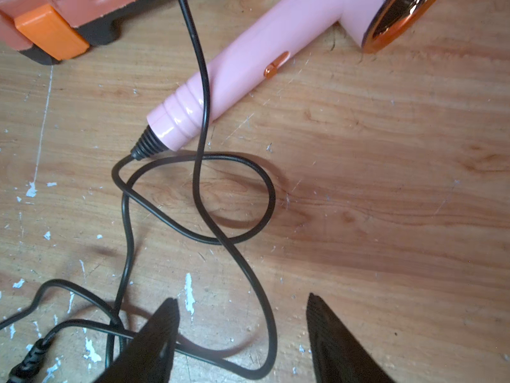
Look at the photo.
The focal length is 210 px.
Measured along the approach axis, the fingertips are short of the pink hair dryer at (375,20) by 4.2 in.
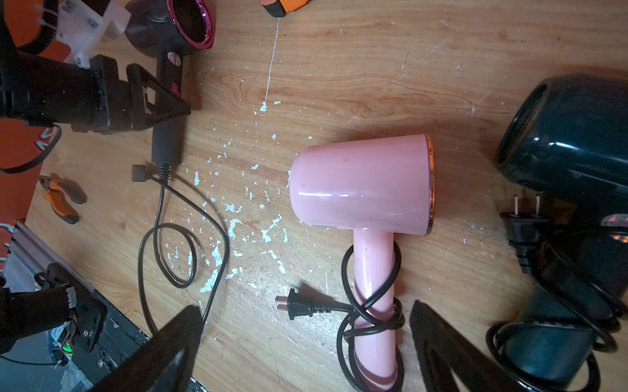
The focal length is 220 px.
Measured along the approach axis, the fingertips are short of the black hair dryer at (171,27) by 11.5 in.
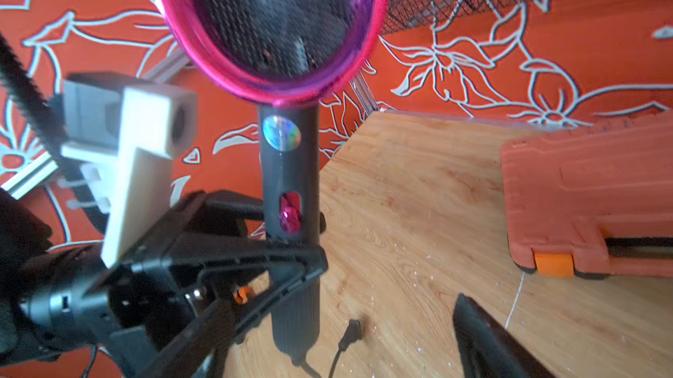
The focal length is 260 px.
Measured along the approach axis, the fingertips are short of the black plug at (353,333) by 7.4 in.
